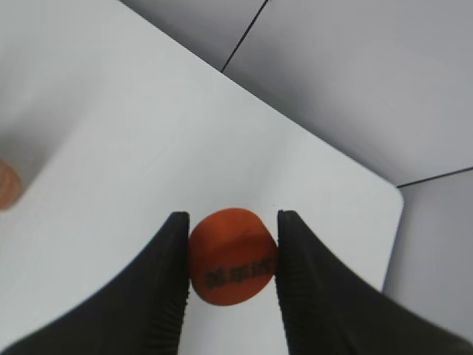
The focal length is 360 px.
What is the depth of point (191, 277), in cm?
11.1
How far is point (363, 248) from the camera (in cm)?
56.7
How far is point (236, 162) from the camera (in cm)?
53.7
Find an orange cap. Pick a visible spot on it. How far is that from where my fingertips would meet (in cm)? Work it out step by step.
Where the fingertips would meet: pixel (234, 240), depth ≈ 12.1 cm
Orange cap: pixel (233, 256), depth ≈ 10.8 cm
Ahead = object depth - fingertip depth = 10.8 - 12.1 = -1.3 cm
Right of the fingertips ≈ 0.0 cm
Down from the fingertips ≈ 0.2 cm
Distance = sqrt(ahead^2 + right^2 + down^2) = sqrt((-1.3)^2 + 0.0^2 + 0.2^2) = 1.3 cm
